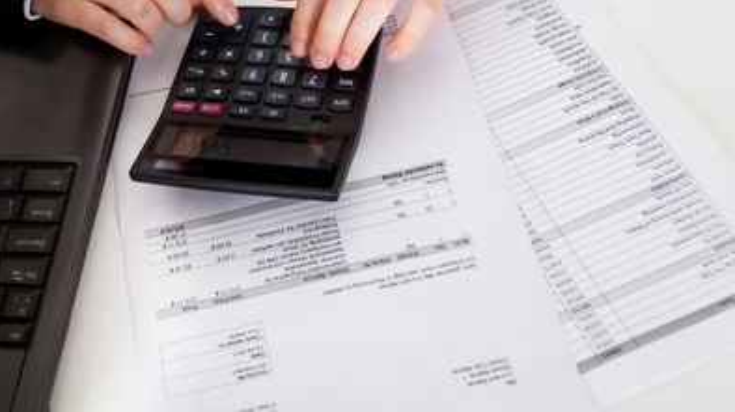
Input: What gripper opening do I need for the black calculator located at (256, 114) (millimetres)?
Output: 114
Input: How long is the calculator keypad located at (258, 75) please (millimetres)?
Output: 96
